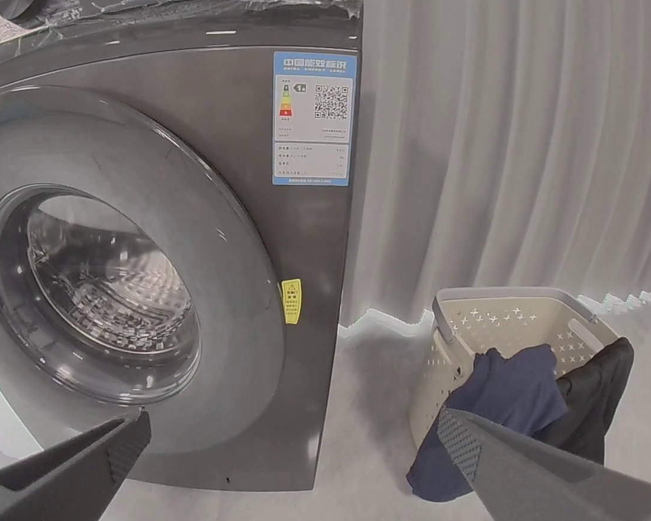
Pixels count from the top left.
Check which of pixel [459, 430] and pixel [528, 358] is farther from the camera. Answer: pixel [528, 358]
Check which of pixel [571, 221] and pixel [339, 99] is farther from the camera. Answer: pixel [571, 221]
Check which of pixel [527, 111] and pixel [414, 465] is farther from the camera. Answer: pixel [527, 111]
What is the depth value of pixel [514, 419] (centimeters)? Answer: 37.9
Checking: how far is pixel [459, 430] from pixel [414, 465] (centimeters)? Answer: 56.4
